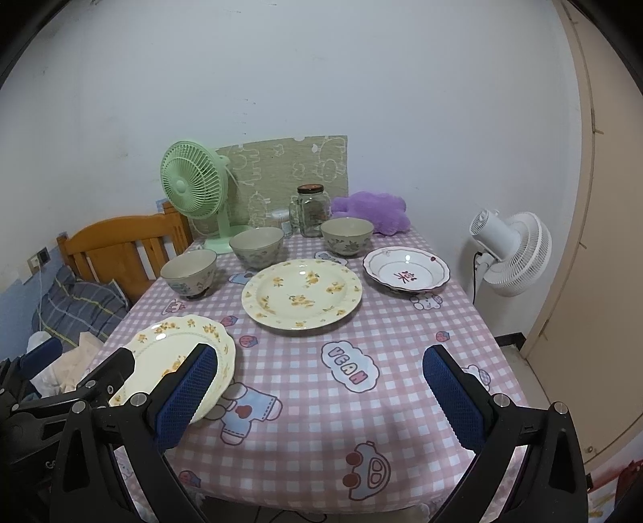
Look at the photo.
Find a round yellow-flowered plate. Give the pixel, then the depth in inches.
(302,294), 17.9in
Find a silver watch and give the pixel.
not found
What depth does the camera see the red-trimmed white dish at?
about 19.3in
